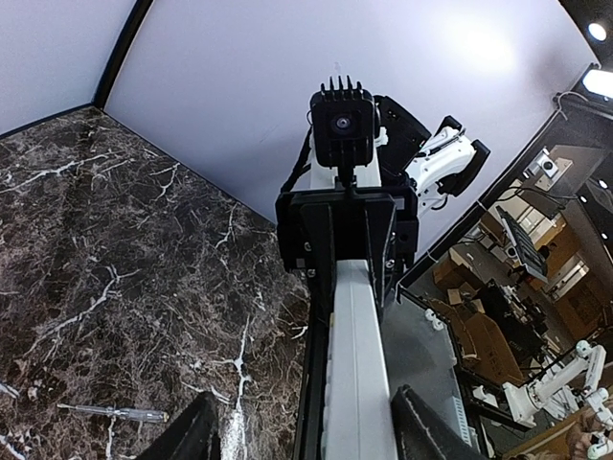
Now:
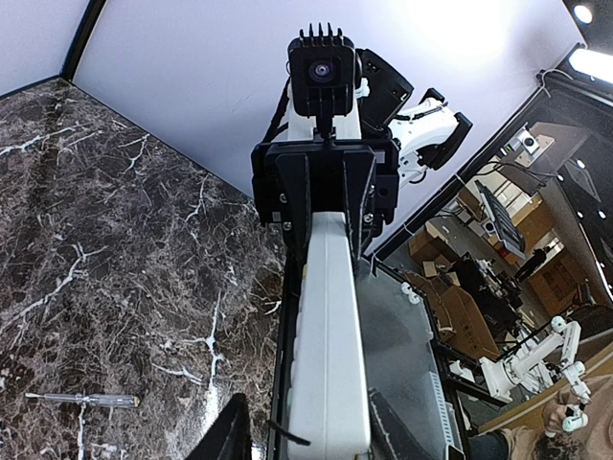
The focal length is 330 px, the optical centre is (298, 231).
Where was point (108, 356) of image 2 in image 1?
[139, 373]
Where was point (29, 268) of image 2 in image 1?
[64, 287]
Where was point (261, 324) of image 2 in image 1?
[288, 348]
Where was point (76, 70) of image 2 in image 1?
[107, 99]
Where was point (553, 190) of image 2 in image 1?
[576, 212]
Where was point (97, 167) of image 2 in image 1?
[129, 193]
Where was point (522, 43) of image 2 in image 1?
[537, 67]
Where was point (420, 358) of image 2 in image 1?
[444, 383]
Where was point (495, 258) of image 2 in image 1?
[520, 283]
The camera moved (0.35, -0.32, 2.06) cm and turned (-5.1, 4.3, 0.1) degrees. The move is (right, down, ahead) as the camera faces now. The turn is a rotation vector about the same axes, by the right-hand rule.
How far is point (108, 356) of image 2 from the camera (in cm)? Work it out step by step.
Same point in image 1: (139, 373)
Lens distortion: too large to triangulate
Depth ≈ 32.8 cm
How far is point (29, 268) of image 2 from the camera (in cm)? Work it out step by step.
Same point in image 1: (64, 287)
Lens distortion: too large to triangulate
Depth ≈ 31.9 cm
